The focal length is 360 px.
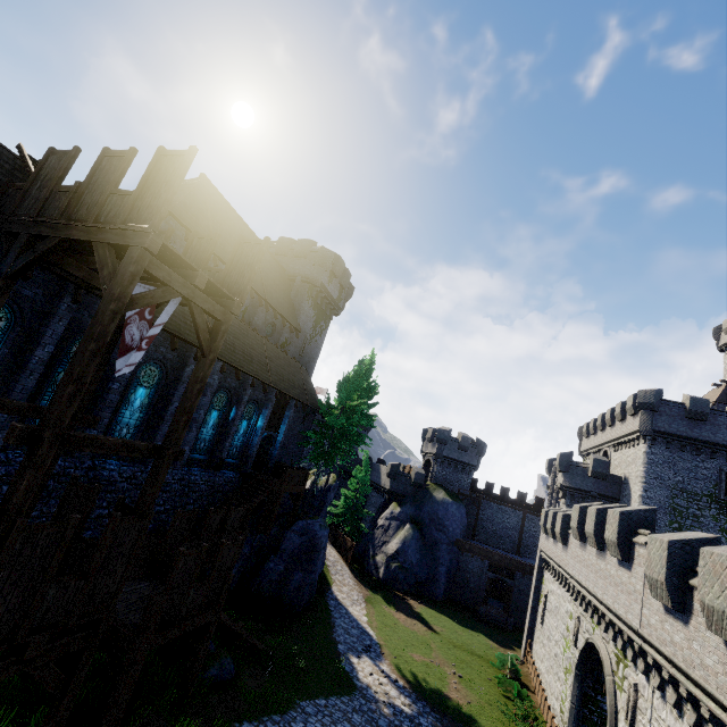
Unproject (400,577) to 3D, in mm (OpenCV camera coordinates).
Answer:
(3666, 21261, 36094)

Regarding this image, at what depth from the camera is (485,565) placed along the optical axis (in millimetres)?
37562

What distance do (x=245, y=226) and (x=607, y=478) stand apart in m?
39.2

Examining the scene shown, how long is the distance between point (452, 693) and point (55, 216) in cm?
2868

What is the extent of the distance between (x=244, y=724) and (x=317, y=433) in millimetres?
17331

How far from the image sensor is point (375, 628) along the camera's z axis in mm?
26250

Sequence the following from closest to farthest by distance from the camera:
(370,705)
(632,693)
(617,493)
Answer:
(632,693) < (370,705) < (617,493)

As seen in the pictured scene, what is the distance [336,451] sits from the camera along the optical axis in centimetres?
2870

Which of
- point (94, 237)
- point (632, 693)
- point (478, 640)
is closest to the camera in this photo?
point (94, 237)

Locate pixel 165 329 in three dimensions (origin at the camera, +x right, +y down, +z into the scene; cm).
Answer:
(-868, -147, 1591)

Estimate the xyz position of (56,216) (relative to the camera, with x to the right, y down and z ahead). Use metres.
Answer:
(-7.19, -3.44, 8.50)

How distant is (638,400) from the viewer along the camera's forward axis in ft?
104

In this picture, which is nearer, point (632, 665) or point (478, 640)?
point (632, 665)

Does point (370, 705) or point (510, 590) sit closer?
point (370, 705)

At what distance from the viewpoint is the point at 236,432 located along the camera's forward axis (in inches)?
900

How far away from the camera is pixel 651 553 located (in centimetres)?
1138

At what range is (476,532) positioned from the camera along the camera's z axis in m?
45.1

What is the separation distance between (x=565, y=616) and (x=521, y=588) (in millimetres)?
16544

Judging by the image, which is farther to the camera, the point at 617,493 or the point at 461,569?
the point at 461,569

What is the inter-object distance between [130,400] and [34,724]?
1020cm

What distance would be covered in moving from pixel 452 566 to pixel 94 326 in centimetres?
4064

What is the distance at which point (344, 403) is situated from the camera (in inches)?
1163

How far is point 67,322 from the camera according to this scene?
490 inches
